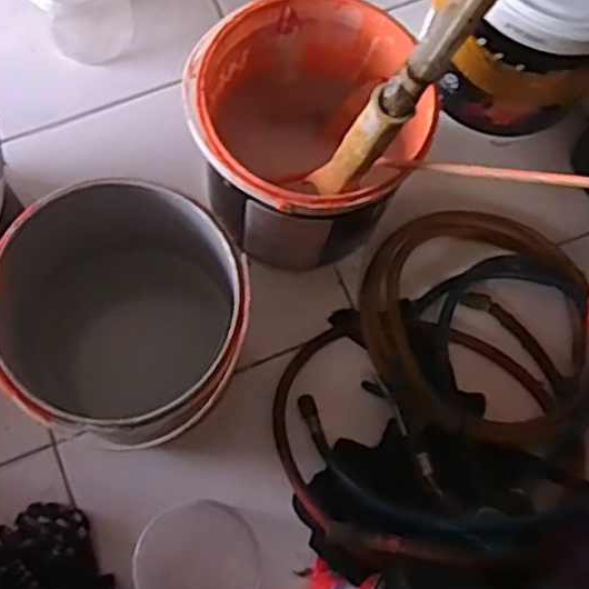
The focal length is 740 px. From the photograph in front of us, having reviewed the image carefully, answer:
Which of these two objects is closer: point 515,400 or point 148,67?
point 515,400

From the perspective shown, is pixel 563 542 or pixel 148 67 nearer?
pixel 563 542

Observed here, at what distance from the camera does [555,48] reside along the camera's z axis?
23.87 inches

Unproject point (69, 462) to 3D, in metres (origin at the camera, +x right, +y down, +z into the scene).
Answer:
(-0.199, 0.149, 0.642)

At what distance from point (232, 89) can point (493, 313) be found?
318mm

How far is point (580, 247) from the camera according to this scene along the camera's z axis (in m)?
0.733

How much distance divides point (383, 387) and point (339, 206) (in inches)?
7.72

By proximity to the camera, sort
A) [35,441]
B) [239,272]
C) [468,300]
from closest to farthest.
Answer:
[239,272]
[35,441]
[468,300]

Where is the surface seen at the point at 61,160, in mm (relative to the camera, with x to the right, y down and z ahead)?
(-222, -128, 687)

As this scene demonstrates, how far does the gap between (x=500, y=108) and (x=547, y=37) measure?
0.332 ft

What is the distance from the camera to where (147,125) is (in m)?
0.723

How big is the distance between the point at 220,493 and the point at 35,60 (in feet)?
1.558

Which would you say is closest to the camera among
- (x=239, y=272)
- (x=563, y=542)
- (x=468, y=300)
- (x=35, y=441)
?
(x=239, y=272)

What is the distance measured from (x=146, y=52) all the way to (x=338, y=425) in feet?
1.404

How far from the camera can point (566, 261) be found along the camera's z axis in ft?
2.340

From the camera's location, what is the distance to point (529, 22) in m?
0.602

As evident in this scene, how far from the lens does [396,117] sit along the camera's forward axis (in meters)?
0.459

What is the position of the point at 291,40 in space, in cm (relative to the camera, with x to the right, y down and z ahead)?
(-0.3, -21.2, 61.6)

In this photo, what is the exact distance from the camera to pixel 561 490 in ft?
2.031

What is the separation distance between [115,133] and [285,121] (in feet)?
0.578

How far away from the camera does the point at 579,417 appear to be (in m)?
0.653

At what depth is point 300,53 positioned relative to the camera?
62.4 centimetres

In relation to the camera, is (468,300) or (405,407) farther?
(468,300)
